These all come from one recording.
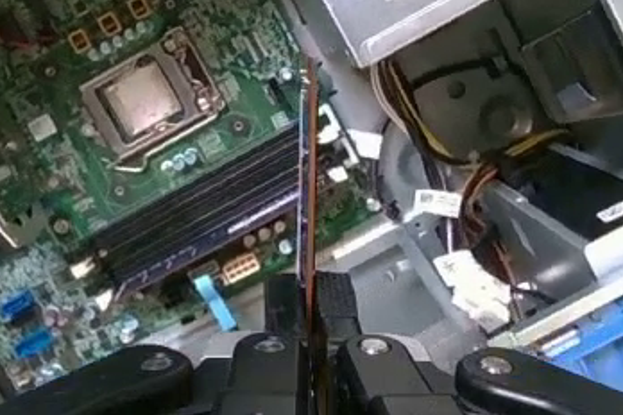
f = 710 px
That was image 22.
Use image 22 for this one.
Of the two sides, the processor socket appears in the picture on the left.
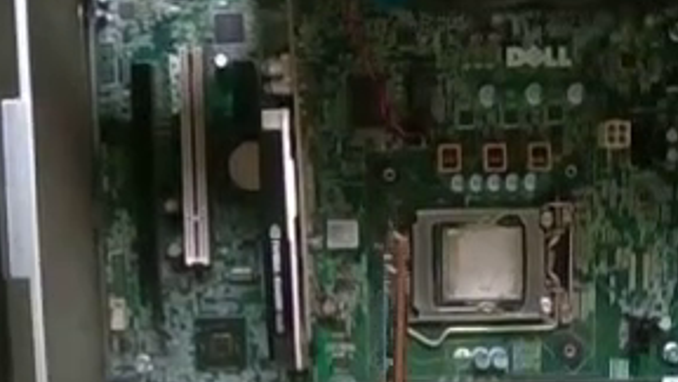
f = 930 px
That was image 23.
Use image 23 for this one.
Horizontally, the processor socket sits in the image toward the right.
